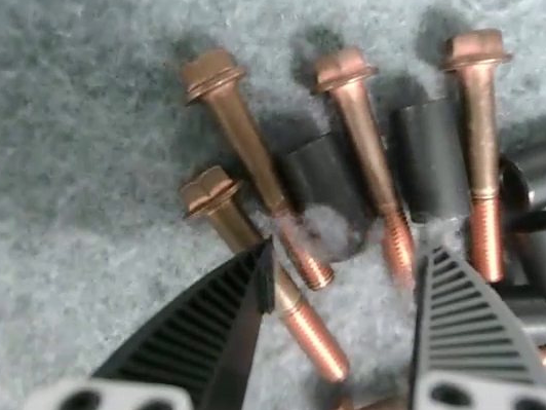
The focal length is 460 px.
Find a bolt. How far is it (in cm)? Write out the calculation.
Pixel: (476, 51)
Opposite edges: (472, 259), (478, 29)
Apparent size = √((478 − 472)² + (259 − 29)²) = 230 px
Actual size ≈ 6.8 cm
Depth = focal length × actual size / apparent size = 460 × 6.8 / 230 = 13.6 cm
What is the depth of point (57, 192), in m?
0.132
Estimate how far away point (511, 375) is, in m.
0.078
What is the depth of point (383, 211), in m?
0.135
